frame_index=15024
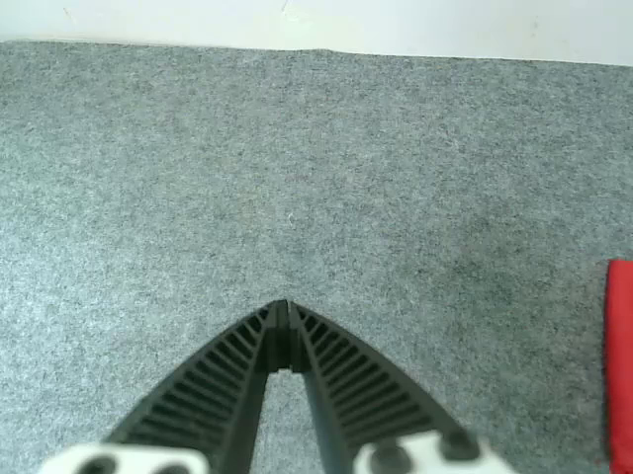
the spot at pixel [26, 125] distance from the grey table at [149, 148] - 0.14 metres
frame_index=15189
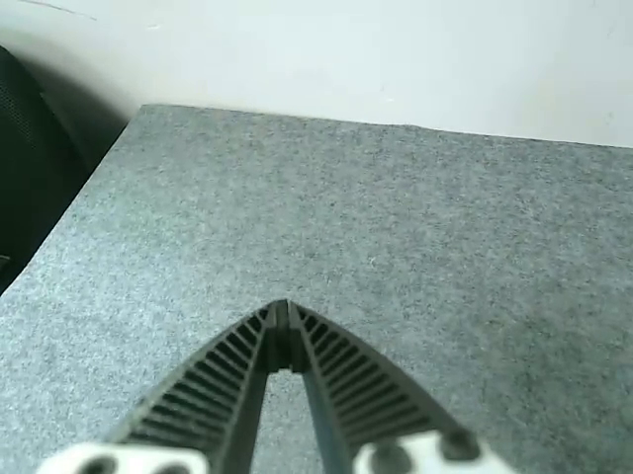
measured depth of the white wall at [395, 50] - 0.45 metres
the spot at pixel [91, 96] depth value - 0.66 metres
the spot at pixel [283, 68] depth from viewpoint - 0.51 metres
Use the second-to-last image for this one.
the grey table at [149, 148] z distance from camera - 0.43 metres
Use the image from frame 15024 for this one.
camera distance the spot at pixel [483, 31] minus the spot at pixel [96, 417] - 0.06 metres
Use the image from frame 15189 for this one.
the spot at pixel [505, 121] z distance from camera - 0.48 metres
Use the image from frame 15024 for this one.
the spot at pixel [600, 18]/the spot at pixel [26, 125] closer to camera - The spot at pixel [600, 18]
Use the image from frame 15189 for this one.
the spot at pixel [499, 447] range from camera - 0.33 metres
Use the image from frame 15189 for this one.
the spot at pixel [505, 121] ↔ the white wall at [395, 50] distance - 0.14 metres
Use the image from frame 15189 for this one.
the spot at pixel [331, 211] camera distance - 0.48 metres
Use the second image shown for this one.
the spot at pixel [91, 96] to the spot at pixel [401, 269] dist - 0.53 metres
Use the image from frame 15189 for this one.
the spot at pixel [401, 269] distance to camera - 0.43 metres
